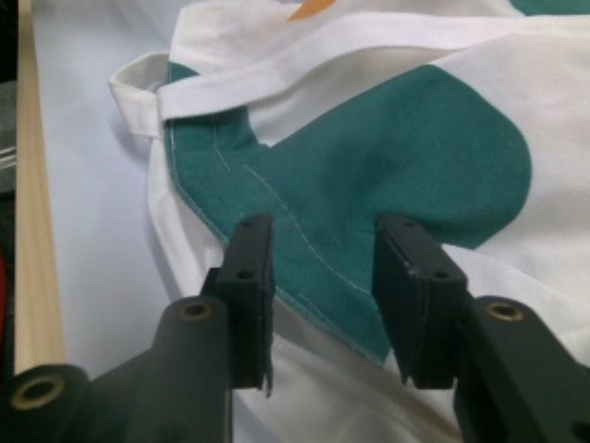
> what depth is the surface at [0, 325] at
9.0 inches
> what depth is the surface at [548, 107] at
6.1 inches
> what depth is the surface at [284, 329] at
4.7 inches
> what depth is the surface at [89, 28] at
12.4 inches
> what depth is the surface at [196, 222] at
6.3 inches
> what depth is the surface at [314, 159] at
6.1 inches
